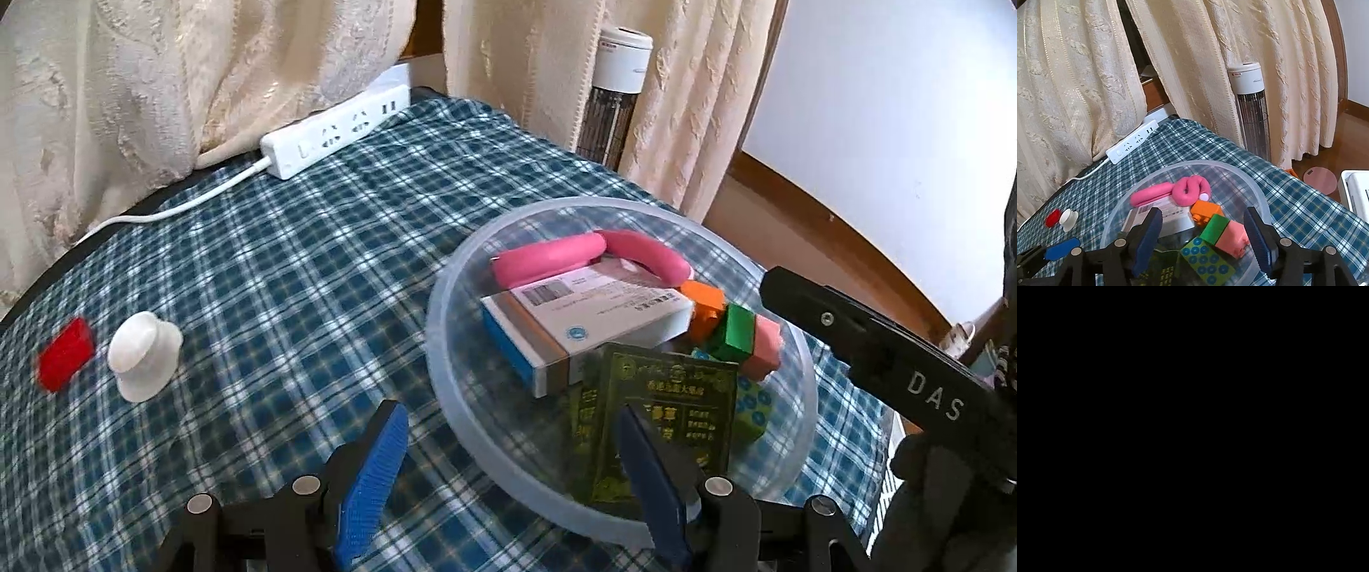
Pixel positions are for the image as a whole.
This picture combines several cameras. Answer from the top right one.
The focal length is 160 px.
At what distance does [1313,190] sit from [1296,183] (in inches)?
1.05

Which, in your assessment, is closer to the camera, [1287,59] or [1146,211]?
[1146,211]

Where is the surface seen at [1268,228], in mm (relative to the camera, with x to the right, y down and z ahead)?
(44, 48, 77)

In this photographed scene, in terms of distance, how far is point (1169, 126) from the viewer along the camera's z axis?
0.505m

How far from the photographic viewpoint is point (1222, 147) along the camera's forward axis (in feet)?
1.047

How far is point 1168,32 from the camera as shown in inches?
17.88

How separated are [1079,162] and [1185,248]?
0.490m

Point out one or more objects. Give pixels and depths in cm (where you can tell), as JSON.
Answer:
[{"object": "pink curved toy", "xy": [1187, 190], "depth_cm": 19.8}, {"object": "clear plastic bowl", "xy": [1230, 170]}, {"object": "heater", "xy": [1251, 108], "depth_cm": 56.2}, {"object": "orange brick", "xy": [1205, 211], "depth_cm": 16.9}, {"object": "white knob", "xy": [1068, 218], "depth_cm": 27.4}, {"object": "green-and-pink brick", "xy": [1227, 234], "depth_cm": 13.5}]

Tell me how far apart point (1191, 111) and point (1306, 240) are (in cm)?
54.3

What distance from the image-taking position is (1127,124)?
0.440m

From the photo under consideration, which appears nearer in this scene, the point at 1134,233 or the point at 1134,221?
the point at 1134,233

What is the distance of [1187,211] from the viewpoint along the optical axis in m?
0.170

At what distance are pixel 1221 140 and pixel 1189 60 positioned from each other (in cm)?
29.9

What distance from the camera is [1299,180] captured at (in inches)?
7.49

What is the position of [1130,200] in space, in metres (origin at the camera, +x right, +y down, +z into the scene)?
(-0.101, 0.087, 0.235)

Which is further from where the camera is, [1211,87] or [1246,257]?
[1211,87]

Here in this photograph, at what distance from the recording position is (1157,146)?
427mm

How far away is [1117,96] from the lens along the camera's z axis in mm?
389
